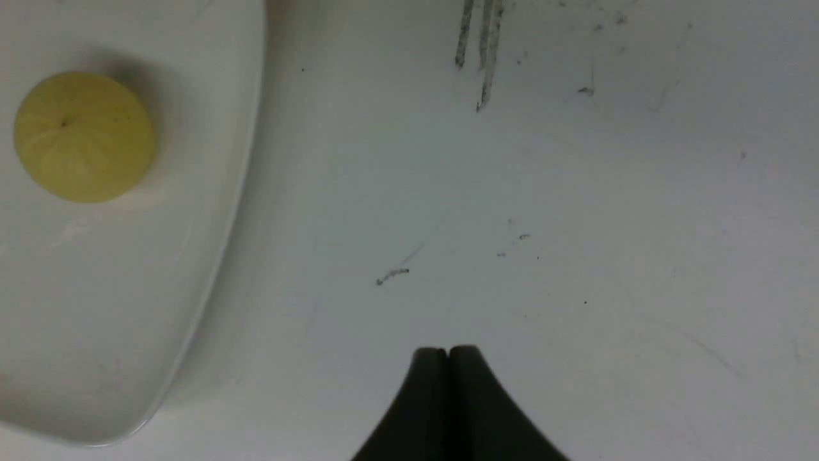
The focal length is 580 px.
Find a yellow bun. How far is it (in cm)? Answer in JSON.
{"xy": [84, 135], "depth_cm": 24.5}
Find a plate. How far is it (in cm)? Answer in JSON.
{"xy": [128, 319], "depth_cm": 27.5}
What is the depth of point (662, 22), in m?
0.257
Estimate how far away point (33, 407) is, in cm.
27.9
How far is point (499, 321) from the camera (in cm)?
26.1
